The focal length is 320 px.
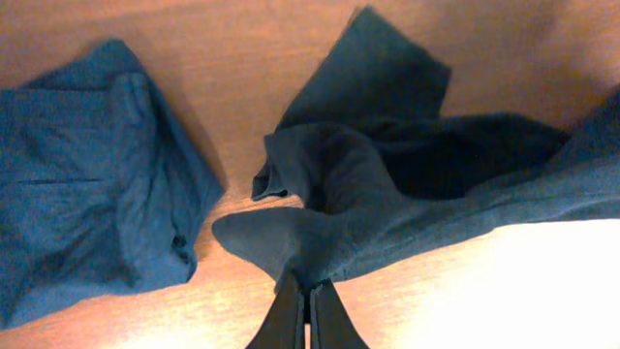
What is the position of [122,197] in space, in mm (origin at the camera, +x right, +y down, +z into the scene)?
(-184, 22, 305)

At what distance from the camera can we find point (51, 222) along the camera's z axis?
31.4 cm

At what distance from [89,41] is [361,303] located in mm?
432

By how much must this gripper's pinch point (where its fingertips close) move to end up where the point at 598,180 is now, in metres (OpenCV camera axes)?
(0.222, -0.029, 0.144)

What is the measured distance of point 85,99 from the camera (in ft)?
1.082

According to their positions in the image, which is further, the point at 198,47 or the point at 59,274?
the point at 198,47

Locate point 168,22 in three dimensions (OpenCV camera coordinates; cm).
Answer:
(-16.9, -18.0, 36.9)

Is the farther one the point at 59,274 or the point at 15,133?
the point at 15,133

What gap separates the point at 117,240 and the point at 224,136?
0.151 m

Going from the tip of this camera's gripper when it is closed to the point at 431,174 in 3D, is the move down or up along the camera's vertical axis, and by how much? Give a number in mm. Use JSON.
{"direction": "up", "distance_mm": 35}

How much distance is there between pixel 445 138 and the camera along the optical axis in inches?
13.64

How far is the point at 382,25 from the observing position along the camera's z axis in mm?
371

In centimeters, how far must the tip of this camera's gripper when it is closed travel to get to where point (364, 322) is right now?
28.1

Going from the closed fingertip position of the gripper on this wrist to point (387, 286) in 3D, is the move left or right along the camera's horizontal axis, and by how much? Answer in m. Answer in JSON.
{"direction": "right", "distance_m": 0.085}

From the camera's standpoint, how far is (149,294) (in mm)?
336

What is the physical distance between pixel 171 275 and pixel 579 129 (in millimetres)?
472

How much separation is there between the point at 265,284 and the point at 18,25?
0.413m

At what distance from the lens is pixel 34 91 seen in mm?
323

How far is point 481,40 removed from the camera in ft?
1.236

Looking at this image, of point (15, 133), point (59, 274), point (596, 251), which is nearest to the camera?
point (59, 274)

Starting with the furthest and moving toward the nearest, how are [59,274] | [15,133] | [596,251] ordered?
[596,251] → [15,133] → [59,274]

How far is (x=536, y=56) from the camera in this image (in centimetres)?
37.6

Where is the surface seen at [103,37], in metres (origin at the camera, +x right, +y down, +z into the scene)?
(-0.243, -0.161, 0.365)

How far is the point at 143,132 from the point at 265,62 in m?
0.155

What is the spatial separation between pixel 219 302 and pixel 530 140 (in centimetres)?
39.0

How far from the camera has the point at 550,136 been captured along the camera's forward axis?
358 mm

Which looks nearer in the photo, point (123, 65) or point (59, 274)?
point (59, 274)
